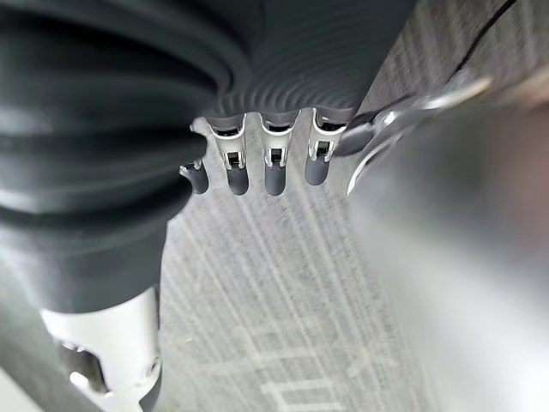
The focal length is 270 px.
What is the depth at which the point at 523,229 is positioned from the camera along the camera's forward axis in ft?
0.412

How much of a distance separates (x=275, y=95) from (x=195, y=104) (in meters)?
0.031

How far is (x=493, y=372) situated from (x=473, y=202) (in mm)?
81

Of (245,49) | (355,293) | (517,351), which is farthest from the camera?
(355,293)

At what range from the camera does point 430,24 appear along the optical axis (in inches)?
18.64

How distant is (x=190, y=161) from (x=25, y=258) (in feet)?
0.141

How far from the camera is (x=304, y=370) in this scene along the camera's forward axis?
0.891m

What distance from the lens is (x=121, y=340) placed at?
0.068 metres

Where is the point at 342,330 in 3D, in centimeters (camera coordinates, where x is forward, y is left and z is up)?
(79.0, -23.6, -32.2)

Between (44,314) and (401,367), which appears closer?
(44,314)

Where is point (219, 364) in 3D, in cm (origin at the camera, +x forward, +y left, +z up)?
(92.9, 14.4, -49.3)

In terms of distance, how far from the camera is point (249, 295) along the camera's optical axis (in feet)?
2.550

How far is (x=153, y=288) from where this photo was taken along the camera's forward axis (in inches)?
3.09

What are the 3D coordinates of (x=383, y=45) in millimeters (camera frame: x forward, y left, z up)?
(79, -35, 51)

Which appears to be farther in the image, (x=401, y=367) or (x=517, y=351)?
(x=401, y=367)

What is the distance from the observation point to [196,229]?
699 mm

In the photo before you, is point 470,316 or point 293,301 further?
point 293,301

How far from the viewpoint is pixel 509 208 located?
0.434ft

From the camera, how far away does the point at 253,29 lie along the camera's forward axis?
0.062 meters

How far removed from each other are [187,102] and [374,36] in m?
0.054

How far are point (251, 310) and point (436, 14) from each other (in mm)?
781

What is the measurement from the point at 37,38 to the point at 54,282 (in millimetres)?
50

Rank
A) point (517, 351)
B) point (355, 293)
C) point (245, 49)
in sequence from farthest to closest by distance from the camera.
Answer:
point (355, 293)
point (517, 351)
point (245, 49)
